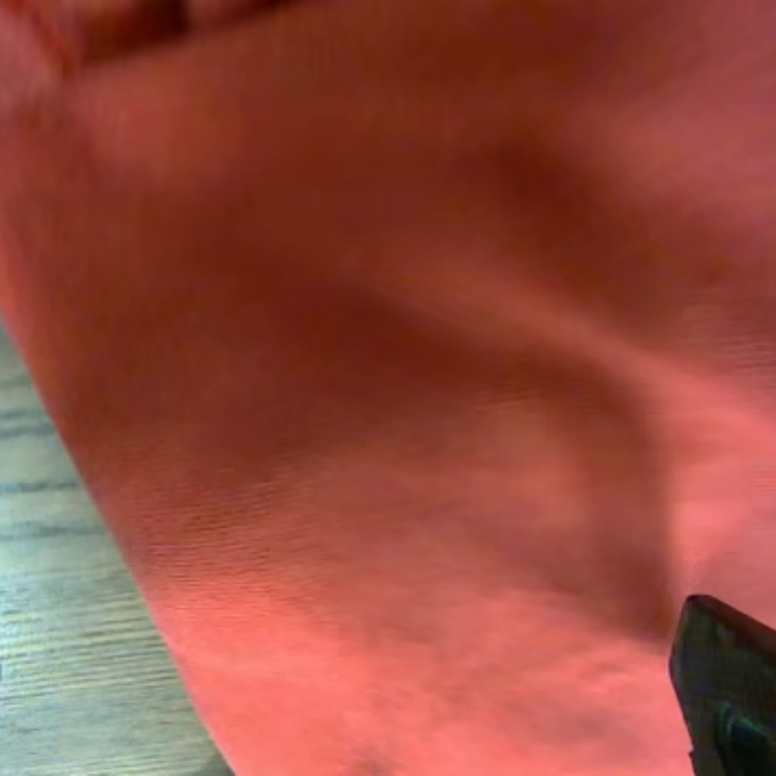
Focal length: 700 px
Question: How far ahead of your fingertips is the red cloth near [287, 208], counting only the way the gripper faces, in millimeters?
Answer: 17 mm

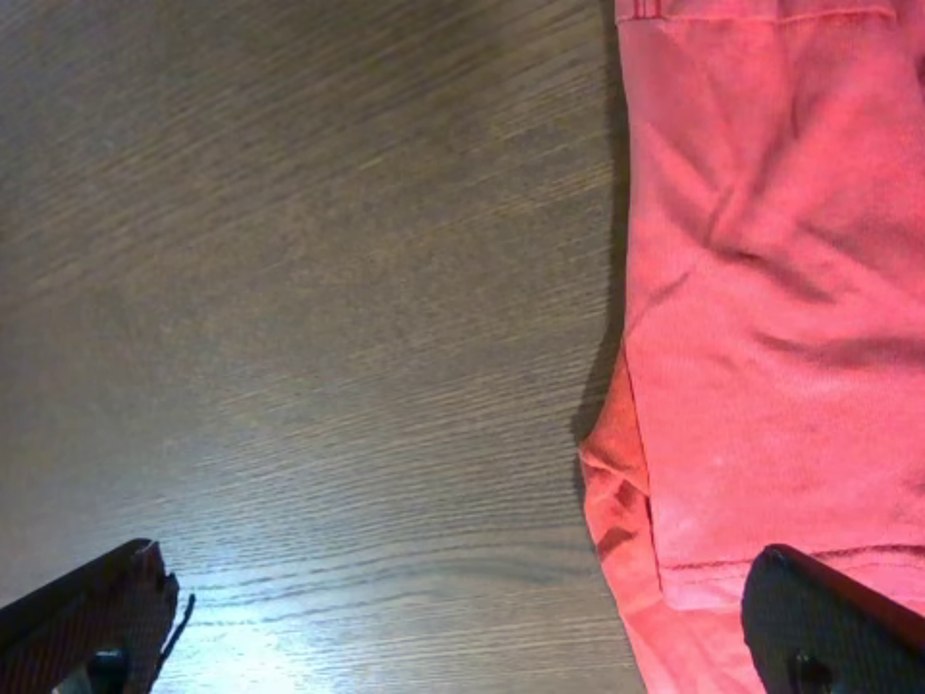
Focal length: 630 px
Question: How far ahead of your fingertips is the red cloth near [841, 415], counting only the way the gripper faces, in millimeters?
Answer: 94 mm

